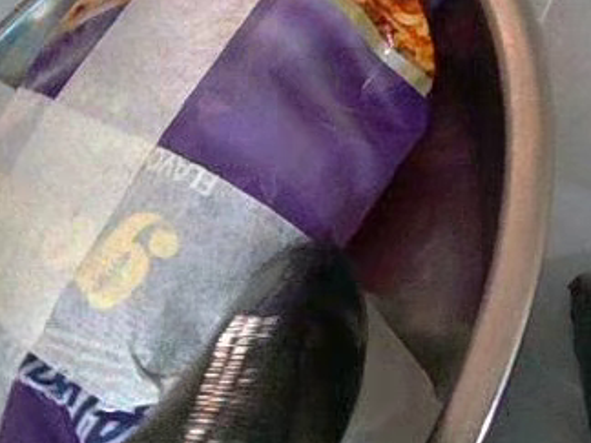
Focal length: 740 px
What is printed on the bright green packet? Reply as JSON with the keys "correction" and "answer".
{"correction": "The packet is purple and whitish-grey, not bright green.", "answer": "A yellow number that looks like a 6 or a 9, plus some lettering that is only partly visible."}
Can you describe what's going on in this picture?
A purple and whitish packet with a yellow number on it lies in a rounded container with a shiny metal rim. A dark, glossy rounded object with a ridged highlight is in front of it, at the bottom of the view. The surface outside the container is pale grey, and part of something black shows at the right edge.
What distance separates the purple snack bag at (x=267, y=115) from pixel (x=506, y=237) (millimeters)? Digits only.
44
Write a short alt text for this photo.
Purple and white packet inside a metal-rimmed container
